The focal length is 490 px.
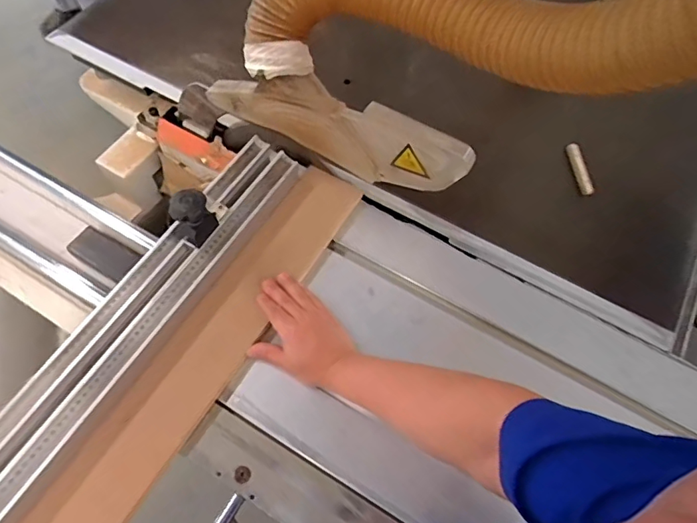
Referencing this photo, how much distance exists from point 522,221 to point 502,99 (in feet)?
0.728

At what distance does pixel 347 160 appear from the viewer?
736mm

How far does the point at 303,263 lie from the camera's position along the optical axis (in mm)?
739

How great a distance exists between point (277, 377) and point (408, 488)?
215 mm

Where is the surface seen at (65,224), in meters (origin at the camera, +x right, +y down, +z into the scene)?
(-0.510, -0.068, 0.888)

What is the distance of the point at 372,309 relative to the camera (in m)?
0.715

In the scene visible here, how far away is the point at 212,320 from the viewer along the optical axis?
0.668 m

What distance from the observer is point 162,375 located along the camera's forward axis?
0.631 m

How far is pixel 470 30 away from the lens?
54.7 cm

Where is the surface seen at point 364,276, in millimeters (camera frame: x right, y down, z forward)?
(23, 22, 737)

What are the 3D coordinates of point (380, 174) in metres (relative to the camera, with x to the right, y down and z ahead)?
(0.046, -0.127, 0.726)

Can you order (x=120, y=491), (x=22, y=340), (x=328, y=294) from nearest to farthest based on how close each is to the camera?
(x=120, y=491) → (x=328, y=294) → (x=22, y=340)

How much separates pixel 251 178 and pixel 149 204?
424 millimetres

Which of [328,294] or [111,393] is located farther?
[328,294]

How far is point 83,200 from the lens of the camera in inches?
36.44

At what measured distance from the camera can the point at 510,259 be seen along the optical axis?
2.462ft

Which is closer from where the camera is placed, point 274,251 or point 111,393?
point 111,393

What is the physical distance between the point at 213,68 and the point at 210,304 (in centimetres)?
51.9

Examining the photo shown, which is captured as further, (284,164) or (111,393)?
(284,164)

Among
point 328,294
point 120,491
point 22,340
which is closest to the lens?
point 120,491

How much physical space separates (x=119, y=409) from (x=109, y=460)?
0.194 feet

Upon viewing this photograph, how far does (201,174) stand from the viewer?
3.130ft

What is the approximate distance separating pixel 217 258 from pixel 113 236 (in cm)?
29.7
